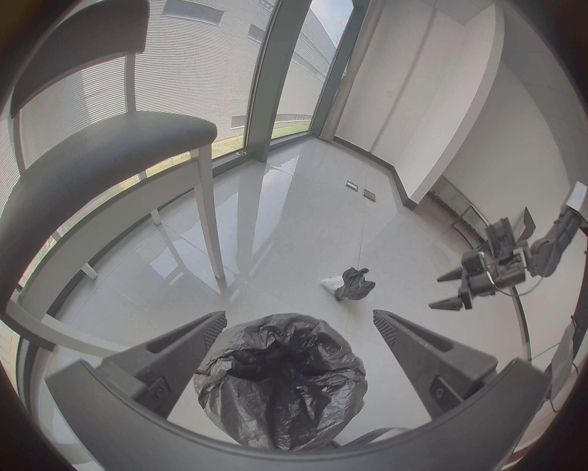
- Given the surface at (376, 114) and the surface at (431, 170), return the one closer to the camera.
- the surface at (431, 170)
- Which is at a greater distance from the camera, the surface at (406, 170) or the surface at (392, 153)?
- the surface at (392, 153)
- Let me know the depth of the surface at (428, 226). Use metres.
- 1.29 meters
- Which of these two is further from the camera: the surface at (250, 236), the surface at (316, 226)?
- the surface at (316, 226)
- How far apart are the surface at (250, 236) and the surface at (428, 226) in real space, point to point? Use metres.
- 1.67 meters
